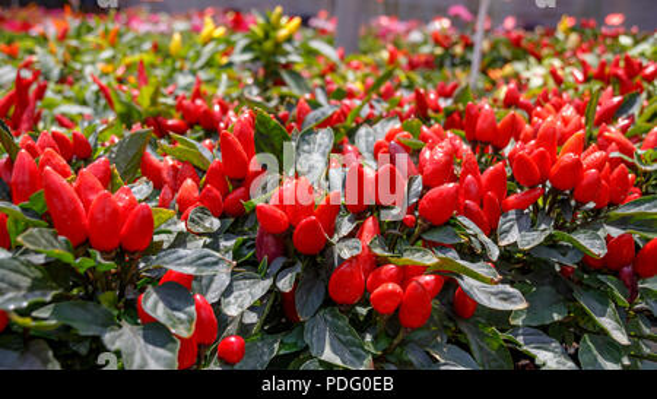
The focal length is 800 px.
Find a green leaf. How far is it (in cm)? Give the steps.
Location: (438, 262)
Edges: (370, 247), (501, 278)
Apparent size = √((501 - 370)² + (278 - 247)²) = 135 px
Actual size ≈ 5.3 cm
Distance from the camera = focal length × actual size / apparent size = 800 × 5.3 / 135 = 31.4 cm
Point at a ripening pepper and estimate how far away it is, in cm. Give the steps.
Location: (64, 208)
Edges: (47, 168), (81, 243)
Apparent size = √((81 - 47)² + (243 - 168)²) = 82 px
Actual size ≈ 2.9 cm
Distance from the camera = focal length × actual size / apparent size = 800 × 2.9 / 82 = 28.3 cm
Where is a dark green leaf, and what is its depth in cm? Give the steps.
Location: (143, 347)
Edges: (102, 336), (177, 355)
Apparent size = √((177 - 102)² + (355 - 336)²) = 77 px
Actual size ≈ 2.7 cm
Distance from the camera = focal length × actual size / apparent size = 800 × 2.7 / 77 = 28.1 cm
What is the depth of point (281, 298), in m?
0.35
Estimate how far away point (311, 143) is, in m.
0.39
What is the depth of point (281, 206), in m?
0.32
